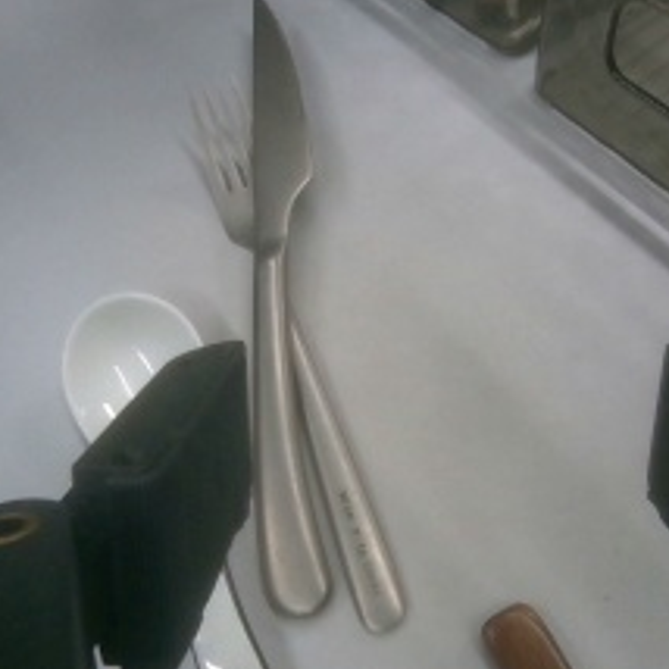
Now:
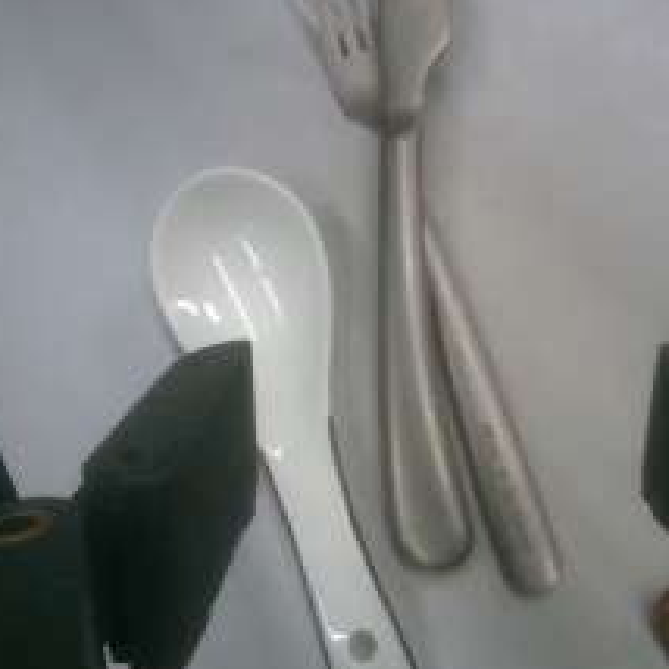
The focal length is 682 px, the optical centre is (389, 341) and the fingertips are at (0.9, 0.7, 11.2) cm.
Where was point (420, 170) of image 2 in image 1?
[287, 283]
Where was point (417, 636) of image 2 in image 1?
out of view
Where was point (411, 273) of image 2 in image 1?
[280, 370]
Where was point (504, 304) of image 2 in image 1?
[360, 390]
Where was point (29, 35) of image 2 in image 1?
out of view
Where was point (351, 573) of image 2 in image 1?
[227, 624]
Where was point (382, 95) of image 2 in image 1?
[257, 225]
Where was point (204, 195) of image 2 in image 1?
[108, 316]
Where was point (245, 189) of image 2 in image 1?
[142, 310]
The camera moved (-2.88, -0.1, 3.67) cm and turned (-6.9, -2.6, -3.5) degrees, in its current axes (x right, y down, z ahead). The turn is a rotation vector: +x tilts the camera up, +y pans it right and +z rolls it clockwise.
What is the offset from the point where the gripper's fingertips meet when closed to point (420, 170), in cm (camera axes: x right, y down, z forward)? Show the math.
Match in image 1: (287, 283)
Lens distortion: small
Corrected for the turn = (287, 283) rotated by (6.9, 2.6, 3.5) degrees = (323, 194)
Parallax in x = 323 - 420 = -97 px
Pixels from centre = 323 - 389 = -66 px
Depth = (focal length × move right - pixels from centre × move ahead) / parallax = (682 × (-2.88) - (-66) × 3.67) / (-97) = (-1964.16 - (-242.22)) / (-97) = -1721.94 / (-97) = 17.8 cm
Right of the camera = (x - centre x) × depth / focal length = (420 - 389) × 17.8 / 682 = 0.8 cm
Down from the camera = (y - centre y) × depth / focal length = (170 - 341) × 17.8 / 682 = -4.5 cm
From the fingertips = (right, down, depth) - fingertips = (0.8, -4.5, 17.8) - (0.9, 0.7, 11.2) = (-0.1, -5.2, 6.6) cm
Between the fingers? no
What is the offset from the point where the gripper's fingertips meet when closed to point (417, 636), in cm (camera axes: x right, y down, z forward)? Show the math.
Match in image 1: out of view, so can't triangulate
Depth ≈ 14.9 cm
Right of the camera = (x - centre x) × depth / focal length = (417 - 389) × 14.9 / 682 = 0.6 cm
Down from the camera = (y - centre y) × depth / focal length = (636 - 341) × 14.9 / 682 = 6.4 cm
From the fingertips = (right, down, depth) - fingertips = (0.6, 6.4, 14.9) - (0.9, 0.7, 11.2) = (-0.3, 5.7, 3.7) cm
Between the fingers? no
